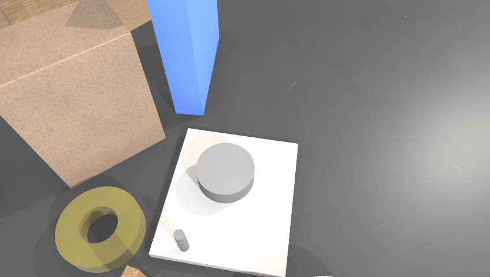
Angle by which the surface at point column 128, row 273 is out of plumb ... 90 degrees
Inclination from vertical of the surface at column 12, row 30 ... 90 degrees
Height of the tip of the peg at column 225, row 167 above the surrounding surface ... 2 centimetres
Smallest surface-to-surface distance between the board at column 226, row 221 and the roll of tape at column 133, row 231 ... 1 centimetre
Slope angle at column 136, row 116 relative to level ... 90 degrees
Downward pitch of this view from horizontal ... 57 degrees
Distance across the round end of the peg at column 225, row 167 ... 5 centimetres
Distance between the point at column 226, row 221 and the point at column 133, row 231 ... 8 centimetres
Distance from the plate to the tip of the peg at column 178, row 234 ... 3 centimetres
